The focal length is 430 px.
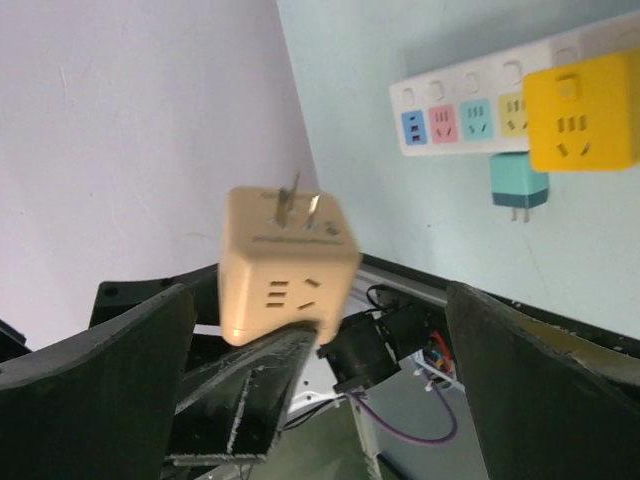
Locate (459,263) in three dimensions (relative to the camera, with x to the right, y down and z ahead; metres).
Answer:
(0.161, 0.027, 0.496)

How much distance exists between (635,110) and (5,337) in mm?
340

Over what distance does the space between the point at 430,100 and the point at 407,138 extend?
2.25 inches

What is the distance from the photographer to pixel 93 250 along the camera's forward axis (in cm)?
68.1

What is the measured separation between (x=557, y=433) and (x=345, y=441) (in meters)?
1.03

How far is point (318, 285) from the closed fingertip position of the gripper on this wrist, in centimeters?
3.5

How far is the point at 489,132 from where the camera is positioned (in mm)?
359

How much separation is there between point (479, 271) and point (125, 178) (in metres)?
0.55

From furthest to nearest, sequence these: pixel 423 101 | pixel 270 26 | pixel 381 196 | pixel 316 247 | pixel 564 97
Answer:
pixel 270 26 > pixel 381 196 > pixel 423 101 > pixel 564 97 > pixel 316 247

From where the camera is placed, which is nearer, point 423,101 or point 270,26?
point 423,101

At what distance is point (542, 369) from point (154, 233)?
0.71m

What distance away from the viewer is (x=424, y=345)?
1.891ft

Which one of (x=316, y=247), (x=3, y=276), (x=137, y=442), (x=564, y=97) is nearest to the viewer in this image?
(x=137, y=442)

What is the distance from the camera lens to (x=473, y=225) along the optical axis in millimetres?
456

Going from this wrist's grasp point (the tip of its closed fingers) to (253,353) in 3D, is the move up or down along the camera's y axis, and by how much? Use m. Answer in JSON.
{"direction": "down", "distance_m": 0.033}

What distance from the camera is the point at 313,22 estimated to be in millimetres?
600

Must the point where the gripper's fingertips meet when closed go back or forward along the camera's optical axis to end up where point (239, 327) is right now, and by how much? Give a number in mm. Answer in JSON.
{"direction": "forward", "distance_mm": 41}

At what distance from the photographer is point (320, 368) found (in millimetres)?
531

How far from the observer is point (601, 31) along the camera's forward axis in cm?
25.9

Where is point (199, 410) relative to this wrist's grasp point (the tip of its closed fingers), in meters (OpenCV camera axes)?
(-0.057, 0.064, 0.055)

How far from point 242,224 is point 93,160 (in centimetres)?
58.2

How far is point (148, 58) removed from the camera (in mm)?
671

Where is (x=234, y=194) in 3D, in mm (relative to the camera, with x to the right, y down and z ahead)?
(-40, -21, 203)

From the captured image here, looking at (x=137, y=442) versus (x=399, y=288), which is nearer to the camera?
(x=137, y=442)

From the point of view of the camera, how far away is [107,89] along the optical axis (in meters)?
0.65

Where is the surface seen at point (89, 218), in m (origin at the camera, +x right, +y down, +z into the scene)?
(-0.361, -0.034, 0.671)

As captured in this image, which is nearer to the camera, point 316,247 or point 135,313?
point 135,313
